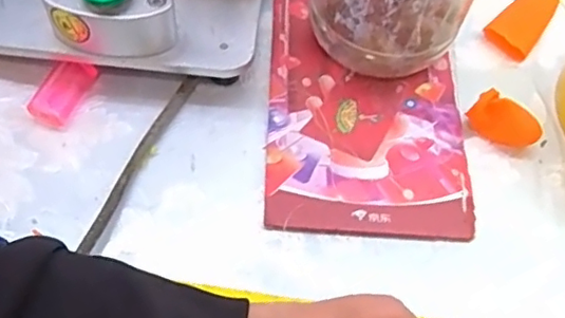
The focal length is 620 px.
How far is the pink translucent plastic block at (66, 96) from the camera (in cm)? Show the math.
Endpoints: (82, 63), (42, 124)
Physical span: about 3.5 cm
Span in the image = sqrt((82 - 42)^2 + (124 - 63)^2) = 73 px
Depth = focal length * physical span / span in the image = 620 * 3.5 / 73 = 29.7 cm
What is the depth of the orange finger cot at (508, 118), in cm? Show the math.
Endpoints: (473, 104), (536, 142)
Physical span: about 3.5 cm
Span in the image = sqrt((536 - 473)^2 + (142 - 104)^2) = 74 px
Depth = focal length * physical span / span in the image = 620 * 3.5 / 74 = 29.3 cm
